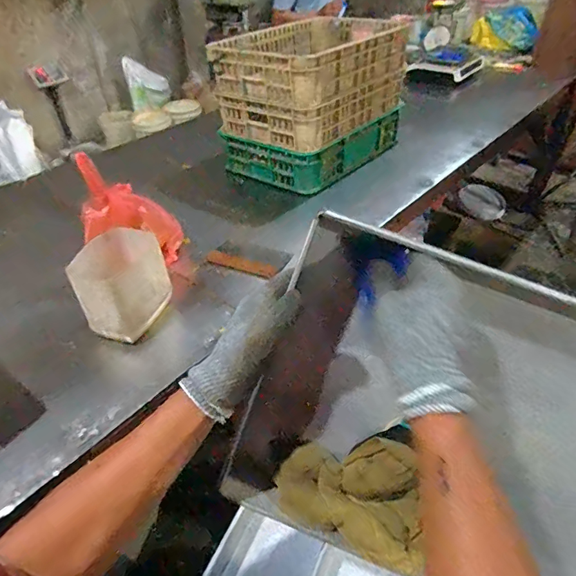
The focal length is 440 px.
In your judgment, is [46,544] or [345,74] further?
[345,74]

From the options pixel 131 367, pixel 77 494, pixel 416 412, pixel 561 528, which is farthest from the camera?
pixel 131 367

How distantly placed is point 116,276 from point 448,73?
2153 millimetres

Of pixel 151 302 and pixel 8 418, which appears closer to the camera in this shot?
pixel 8 418

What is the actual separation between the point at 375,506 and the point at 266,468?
133mm

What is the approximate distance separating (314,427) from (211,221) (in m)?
0.962

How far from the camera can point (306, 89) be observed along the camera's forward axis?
1228mm

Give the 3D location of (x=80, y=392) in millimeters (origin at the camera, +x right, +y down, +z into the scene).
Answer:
(-411, 207, 866)

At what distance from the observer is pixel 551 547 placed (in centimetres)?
54.4

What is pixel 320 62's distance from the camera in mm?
1179

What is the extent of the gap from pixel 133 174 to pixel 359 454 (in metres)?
1.524

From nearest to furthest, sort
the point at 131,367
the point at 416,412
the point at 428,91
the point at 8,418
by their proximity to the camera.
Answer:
the point at 416,412, the point at 8,418, the point at 131,367, the point at 428,91

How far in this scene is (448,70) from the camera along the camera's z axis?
7.538ft

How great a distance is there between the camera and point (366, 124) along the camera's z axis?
1497 millimetres

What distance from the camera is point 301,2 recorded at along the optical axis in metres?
2.477

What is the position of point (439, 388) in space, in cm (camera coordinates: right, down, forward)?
(11.4, 7.6, 32.7)

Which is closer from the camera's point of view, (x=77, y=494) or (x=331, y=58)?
(x=77, y=494)

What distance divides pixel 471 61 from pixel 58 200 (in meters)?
2.153

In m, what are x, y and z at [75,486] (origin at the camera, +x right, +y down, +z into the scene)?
(-0.186, 0.173, 0.382)

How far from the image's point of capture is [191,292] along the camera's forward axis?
3.433 feet

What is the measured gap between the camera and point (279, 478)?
514 mm

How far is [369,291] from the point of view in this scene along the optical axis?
473 mm

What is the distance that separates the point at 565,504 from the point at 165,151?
159.3 centimetres
